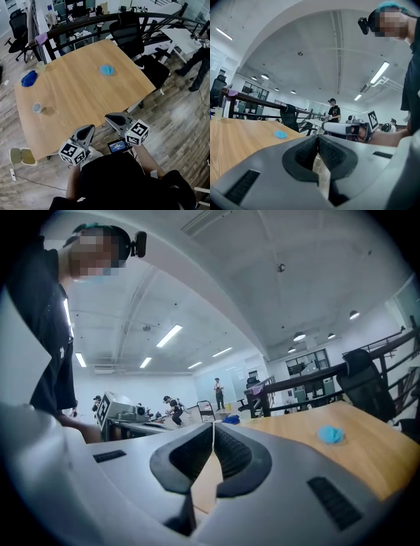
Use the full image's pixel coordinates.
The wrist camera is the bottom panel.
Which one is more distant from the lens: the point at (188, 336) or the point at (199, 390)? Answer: the point at (199, 390)
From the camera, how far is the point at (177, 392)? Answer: 6.75 m
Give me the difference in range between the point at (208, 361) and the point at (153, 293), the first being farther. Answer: 4.92 m
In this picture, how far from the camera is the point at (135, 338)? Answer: 3.21 m
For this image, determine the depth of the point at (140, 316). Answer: 2.38 m
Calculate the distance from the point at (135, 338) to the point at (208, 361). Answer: 4.57 m
